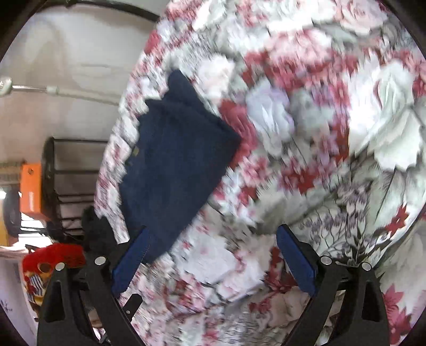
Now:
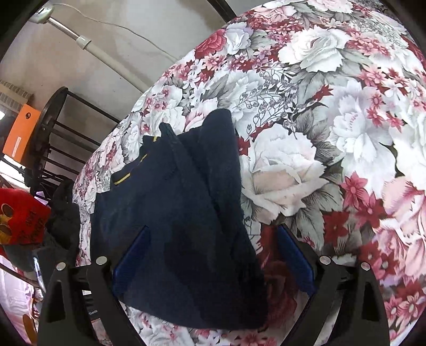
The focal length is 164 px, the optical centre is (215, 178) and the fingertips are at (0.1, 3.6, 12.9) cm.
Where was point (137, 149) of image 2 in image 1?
[135, 131]
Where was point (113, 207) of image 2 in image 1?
[134, 182]
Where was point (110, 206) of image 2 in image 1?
[132, 184]
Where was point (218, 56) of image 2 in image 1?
[160, 46]
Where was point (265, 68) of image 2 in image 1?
[188, 38]
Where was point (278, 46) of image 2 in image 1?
[191, 22]
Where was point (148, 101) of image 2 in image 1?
[128, 97]
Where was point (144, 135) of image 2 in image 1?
[137, 117]
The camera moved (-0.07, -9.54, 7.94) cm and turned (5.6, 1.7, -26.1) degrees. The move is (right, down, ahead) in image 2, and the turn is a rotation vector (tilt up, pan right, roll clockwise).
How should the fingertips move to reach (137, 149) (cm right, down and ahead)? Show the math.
In image 1: (135, 131)
Lens distortion: too large to triangulate
Estimated depth ≈ 23.6 cm
Right of the camera ≈ -12.4 cm
Down from the camera ≈ -4.5 cm
Offset = (right, down, depth) - fingertips = (-12.4, -4.5, 23.6) - (0.1, 3.6, 12.9) = (-12.5, -8.1, 10.7) cm
Is that point where the fingertips would close? no
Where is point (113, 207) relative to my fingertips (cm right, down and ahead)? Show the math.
In image 1: (134, 182)
Lens distortion: too large to triangulate
Estimated depth ≈ 22.2 cm
Right of the camera ≈ -16.3 cm
Down from the camera ≈ 4.7 cm
Offset = (right, down, depth) - fingertips = (-16.3, 4.7, 22.2) - (0.1, 3.6, 12.9) = (-16.4, 1.1, 9.3) cm
Is that point where the fingertips would close? no
